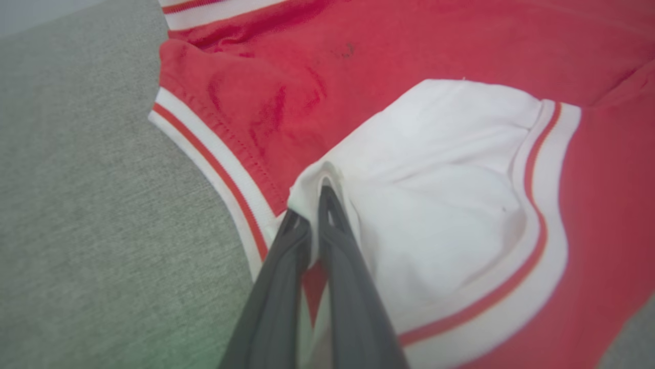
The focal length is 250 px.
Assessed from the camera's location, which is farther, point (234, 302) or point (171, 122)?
point (171, 122)

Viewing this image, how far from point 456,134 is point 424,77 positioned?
0.130ft

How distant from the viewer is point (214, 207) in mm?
102

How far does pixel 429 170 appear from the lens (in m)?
0.11

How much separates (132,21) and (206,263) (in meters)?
0.17

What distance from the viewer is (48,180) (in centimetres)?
10.8

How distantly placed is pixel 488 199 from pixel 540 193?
0.087 feet

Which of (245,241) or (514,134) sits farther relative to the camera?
(514,134)

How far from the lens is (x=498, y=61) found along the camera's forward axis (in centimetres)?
14.1

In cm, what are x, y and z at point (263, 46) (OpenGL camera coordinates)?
(-3.5, 7.3, -13.9)

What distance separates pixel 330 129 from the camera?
0.12 m

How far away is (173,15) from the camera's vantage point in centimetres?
14.2

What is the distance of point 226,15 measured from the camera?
143mm

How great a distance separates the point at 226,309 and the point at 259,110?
83mm

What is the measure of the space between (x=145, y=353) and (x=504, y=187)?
0.15 meters

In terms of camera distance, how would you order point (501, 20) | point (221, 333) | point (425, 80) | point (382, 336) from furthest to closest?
point (501, 20), point (425, 80), point (221, 333), point (382, 336)

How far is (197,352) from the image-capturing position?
8.2 centimetres

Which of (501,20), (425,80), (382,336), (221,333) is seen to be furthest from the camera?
(501,20)

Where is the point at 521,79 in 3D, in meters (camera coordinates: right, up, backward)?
(0.109, 0.054, -0.135)

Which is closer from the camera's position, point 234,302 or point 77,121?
point 234,302

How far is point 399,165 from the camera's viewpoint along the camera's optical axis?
0.11 metres

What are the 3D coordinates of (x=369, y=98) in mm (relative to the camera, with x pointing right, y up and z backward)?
(22, 39, -126)

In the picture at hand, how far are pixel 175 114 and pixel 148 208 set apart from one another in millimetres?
46
